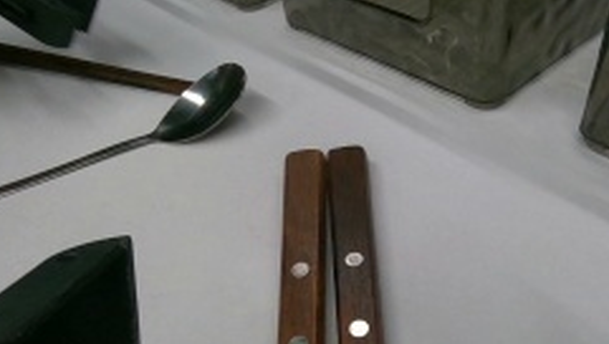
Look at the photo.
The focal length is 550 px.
<question>Which lies at the greater depth: pixel (367, 51) or pixel (97, 287)?</question>
<answer>pixel (367, 51)</answer>
<question>Depth reading at pixel (241, 236), in inches? Round it. Number only.</question>
<answer>8</answer>
<question>What's the camera depth reading for pixel (114, 117), in inches? Round it. Number only.</question>
<answer>11</answer>
<question>From this vantage point, how far off is pixel (400, 264), in inches? Round it. Number only.</question>
<answer>7</answer>
<question>What is the distance between the camera and pixel (269, 183), in inches? Round it. Number only.</question>
<answer>9</answer>
